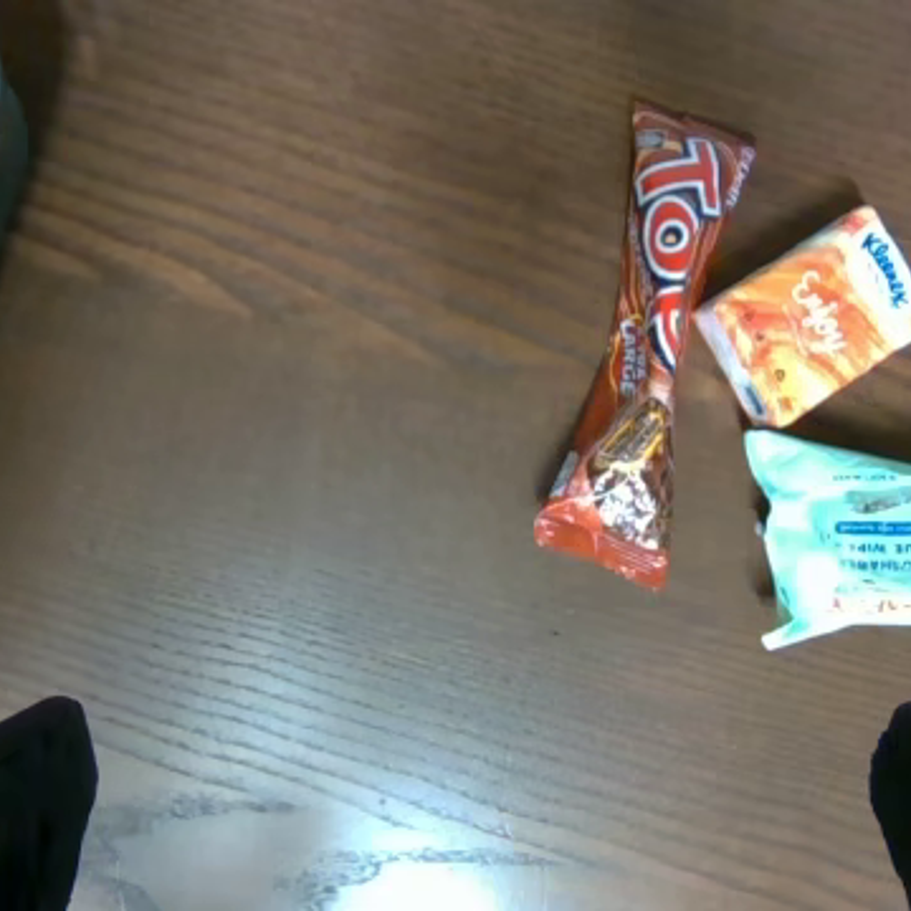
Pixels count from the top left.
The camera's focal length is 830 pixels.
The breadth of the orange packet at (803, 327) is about 0.05 meters.
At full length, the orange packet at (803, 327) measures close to 0.08 meters.
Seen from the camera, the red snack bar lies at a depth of 0.30 meters.
